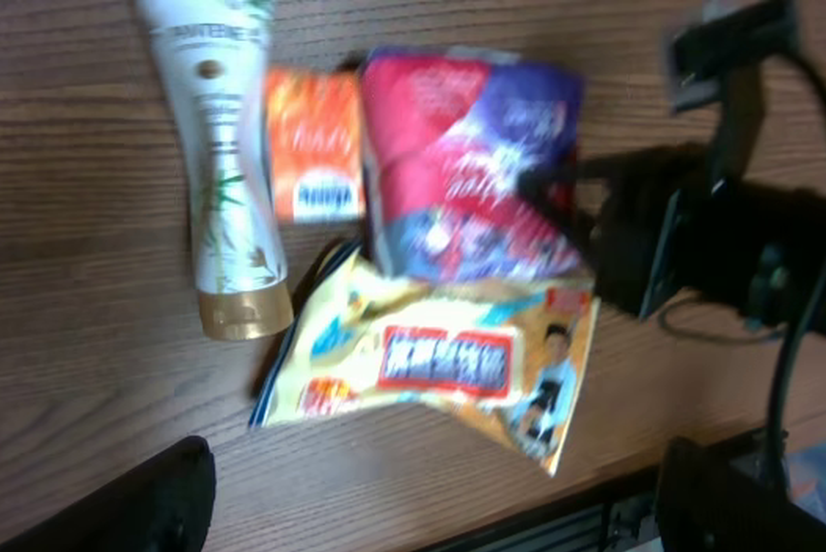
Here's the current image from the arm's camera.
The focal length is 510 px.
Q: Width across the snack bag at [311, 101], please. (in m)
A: 0.046 m
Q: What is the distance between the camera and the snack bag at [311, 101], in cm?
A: 25.8 cm
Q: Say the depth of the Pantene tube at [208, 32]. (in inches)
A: 8.7 in
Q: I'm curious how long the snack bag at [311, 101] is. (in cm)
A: 7.5 cm
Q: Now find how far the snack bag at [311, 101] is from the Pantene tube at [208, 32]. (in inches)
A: 2.2 in
